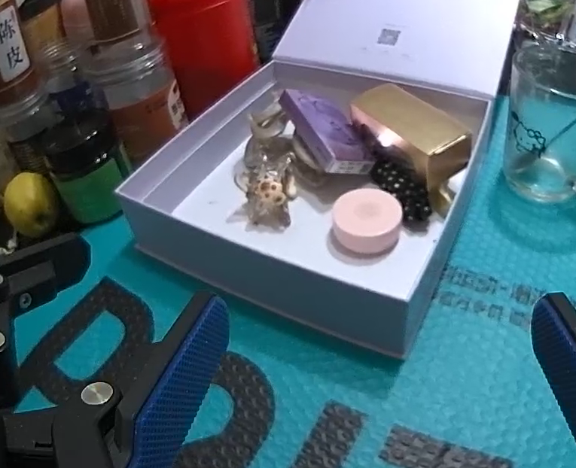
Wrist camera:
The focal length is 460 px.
What's the distance to the purple box at pixel (324, 124) from the camera position in cm? Leave out the unit.
Answer:
36.4
Judging from the image, how far is the pink round tin at pixel (366, 222) from the yellow fruit at pixel (31, 203) in cm? Leave out the unit.
Answer:
28.6
Please report the distance between the lens and the red canister at pixel (199, 36). (Unit: cm) Leave out the unit.
Answer:
39.8
